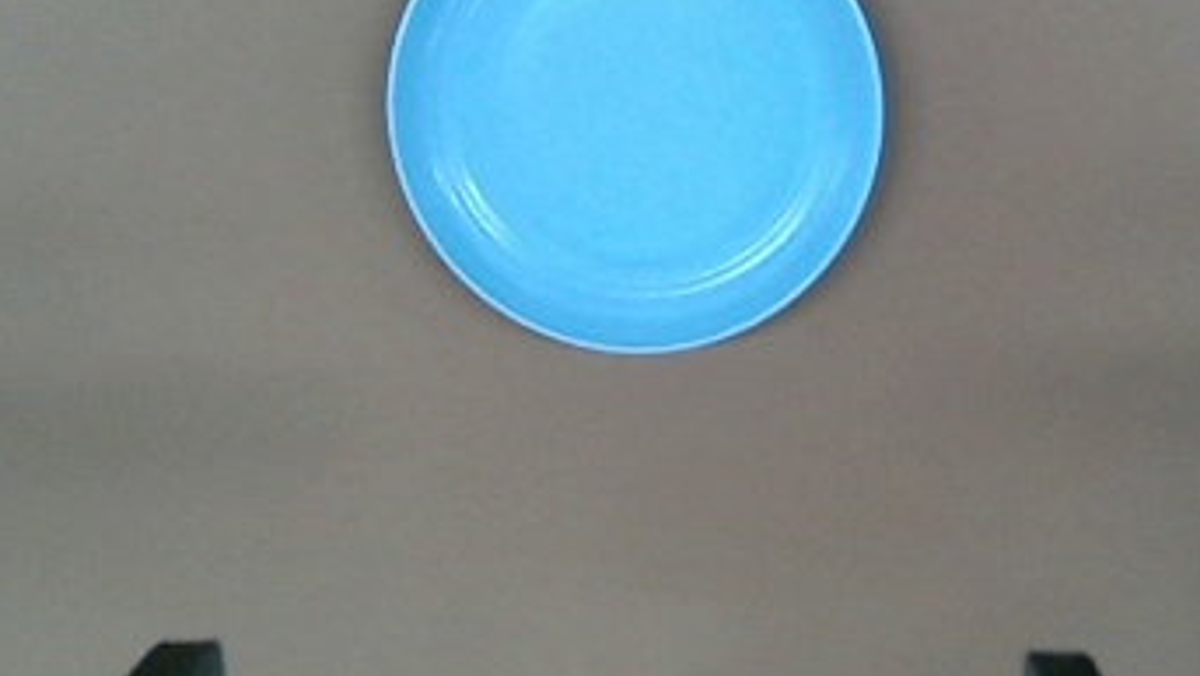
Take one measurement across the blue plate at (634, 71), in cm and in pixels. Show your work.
Real size ≈ 20.0 cm
Edges: (390, 108), (879, 108)
Size in the image = 879 − 390 = 489 px
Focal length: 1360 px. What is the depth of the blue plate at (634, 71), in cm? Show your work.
Distance = focal length × real size / size in the image = 1360 × 20.0 / 489 = 55.6 cm
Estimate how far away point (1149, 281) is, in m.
0.582
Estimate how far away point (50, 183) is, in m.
0.583
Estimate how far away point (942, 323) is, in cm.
58.9
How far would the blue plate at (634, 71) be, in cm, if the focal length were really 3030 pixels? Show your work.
Distance = focal length × real size / size in the image = 3030 × 20.0 / 489 = 123.9 cm
